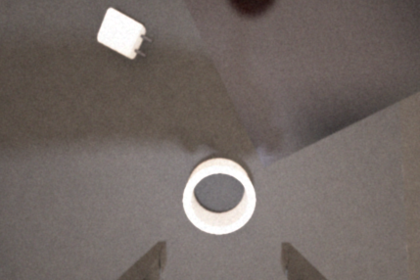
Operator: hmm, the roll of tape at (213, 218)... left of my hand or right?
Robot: left
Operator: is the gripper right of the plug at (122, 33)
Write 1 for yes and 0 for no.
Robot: 1
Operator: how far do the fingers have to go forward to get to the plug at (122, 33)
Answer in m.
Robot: 0.182
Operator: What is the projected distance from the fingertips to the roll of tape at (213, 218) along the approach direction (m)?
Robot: 0.186
